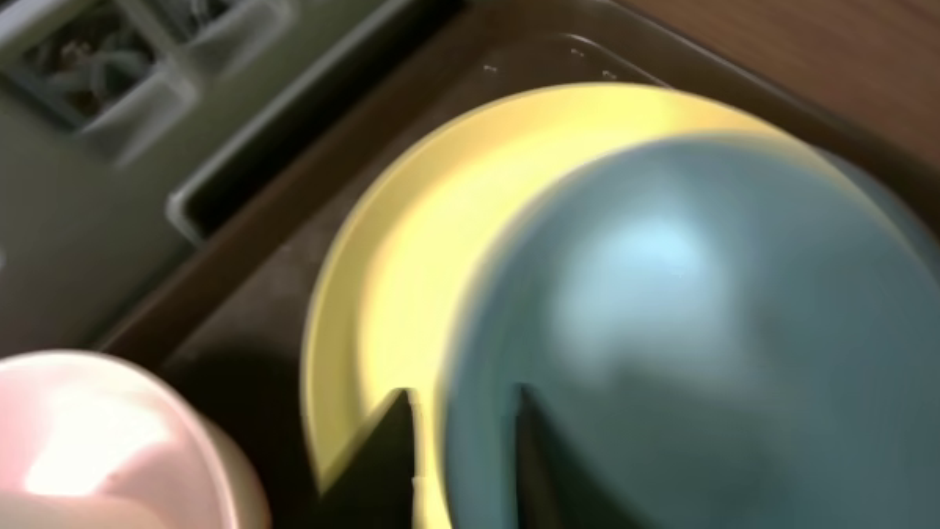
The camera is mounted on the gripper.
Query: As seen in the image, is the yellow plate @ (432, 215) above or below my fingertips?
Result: Above.
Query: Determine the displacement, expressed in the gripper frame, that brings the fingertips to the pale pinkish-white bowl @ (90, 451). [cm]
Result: 11.3 centimeters to the left, 5.3 centimeters down, 4.3 centimeters forward.
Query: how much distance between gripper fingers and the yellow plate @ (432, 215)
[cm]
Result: 10.3 centimeters.
